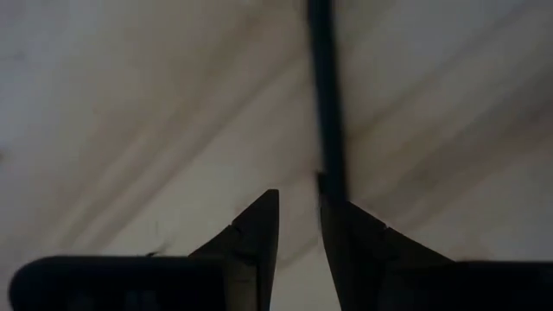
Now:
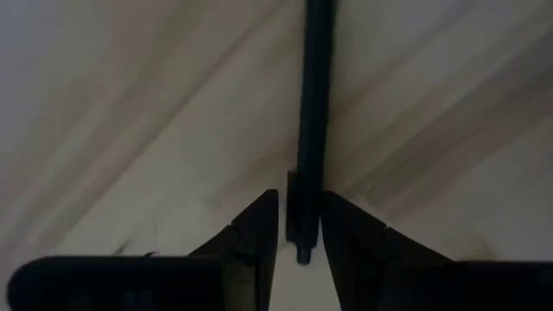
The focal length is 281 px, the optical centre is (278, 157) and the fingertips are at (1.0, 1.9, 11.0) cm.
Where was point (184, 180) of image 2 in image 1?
[221, 190]
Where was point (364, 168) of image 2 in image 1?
[379, 183]
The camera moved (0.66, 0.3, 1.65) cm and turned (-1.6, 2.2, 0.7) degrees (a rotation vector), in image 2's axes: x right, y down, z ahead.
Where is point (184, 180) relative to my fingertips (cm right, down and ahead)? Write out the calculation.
Same point in image 1: (221, 190)
Lens distortion: small
Without the rotation = (221, 190) rotated by (1.6, -2.2, -0.7) degrees = (210, 183)
Disparity in x = 210 - 184 = 26 px
Pixels from centre = 210 - 278 = -68 px
Depth = (focal length × move right - pixels from centre × move ahead) / disparity = (281 × 0.66 - (-68) × 1.65) / 26 = (185.46 - (-112.2)) / 26 = 297.66 / 26 = 11.4 cm
Right of the camera = (x - centre x) × depth / focal length = (184 - 278) × 11.4 / 281 = -3.8 cm
Down from the camera = (y - centre y) × depth / focal length = (180 - 157) × 11.4 / 281 = 0.9 cm
From the fingertips = (right, down, depth) - fingertips = (-3.8, 0.9, 11.4) - (1.0, 1.9, 11.0) = (-4.8, -1.0, 0.4) cm
Is that point where the fingertips would close? maybe
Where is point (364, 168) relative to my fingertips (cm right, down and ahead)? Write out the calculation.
Same point in image 1: (379, 183)
Lens distortion: small
Without the rotation = (379, 183) rotated by (1.6, -2.2, -0.7) degrees = (367, 174)
Disparity in y = 174 - 168 = 6 px, too small to triangulate
Estimated depth ≈ 10.9 cm
Right of the camera = (x - centre x) × depth / focal length = (364 - 278) × 10.9 / 281 = 3.3 cm
Down from the camera = (y - centre y) × depth / focal length = (168 - 157) × 10.9 / 281 = 0.4 cm
From the fingertips = (right, down, depth) - fingertips = (3.3, 0.4, 10.9) - (1.0, 1.9, 11.0) = (2.3, -1.5, -0.1) cm
Is that point where the fingertips would close? maybe
